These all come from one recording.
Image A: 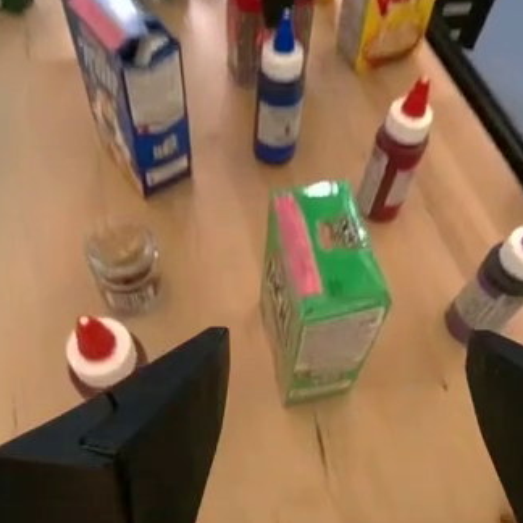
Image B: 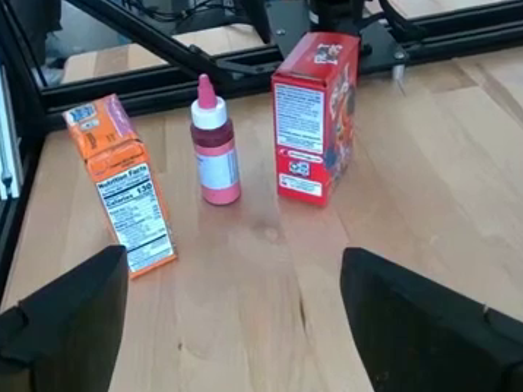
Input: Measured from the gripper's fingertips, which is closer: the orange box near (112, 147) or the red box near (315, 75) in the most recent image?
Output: orange box
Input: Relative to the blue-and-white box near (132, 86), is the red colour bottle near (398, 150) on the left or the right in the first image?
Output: right
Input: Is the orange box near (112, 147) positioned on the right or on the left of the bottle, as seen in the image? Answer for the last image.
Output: left
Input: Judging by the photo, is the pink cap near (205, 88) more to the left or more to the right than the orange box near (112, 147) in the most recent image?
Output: right
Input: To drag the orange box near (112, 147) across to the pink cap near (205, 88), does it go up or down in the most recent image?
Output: up
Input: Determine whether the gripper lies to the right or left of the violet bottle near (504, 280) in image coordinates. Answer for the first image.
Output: left
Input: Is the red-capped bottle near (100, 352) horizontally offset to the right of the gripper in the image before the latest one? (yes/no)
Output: no
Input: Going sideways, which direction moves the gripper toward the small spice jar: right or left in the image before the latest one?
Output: left
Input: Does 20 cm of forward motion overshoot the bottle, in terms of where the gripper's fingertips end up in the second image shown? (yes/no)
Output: no
